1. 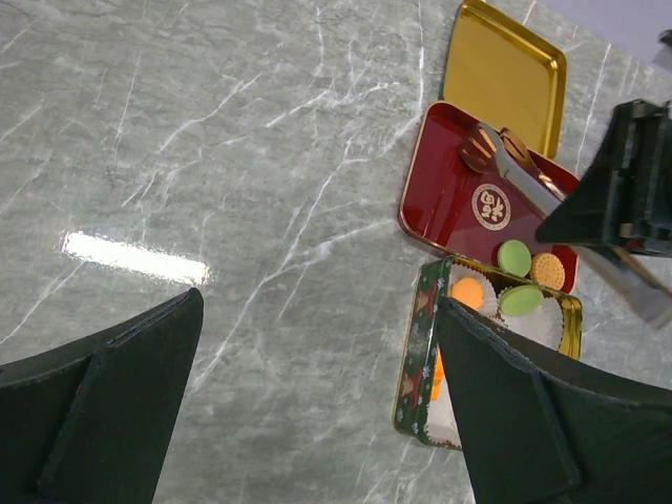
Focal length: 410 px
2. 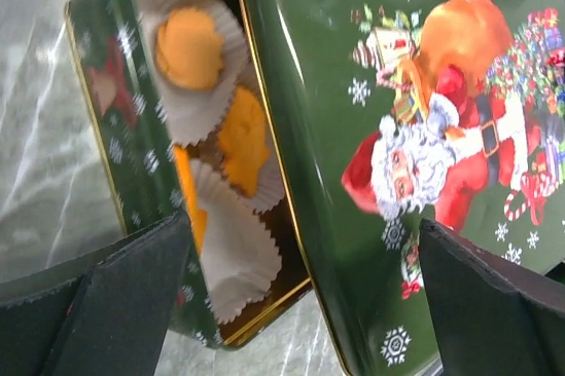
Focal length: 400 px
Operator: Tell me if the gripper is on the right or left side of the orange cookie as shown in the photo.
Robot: right
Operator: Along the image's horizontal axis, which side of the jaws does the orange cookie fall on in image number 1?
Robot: right
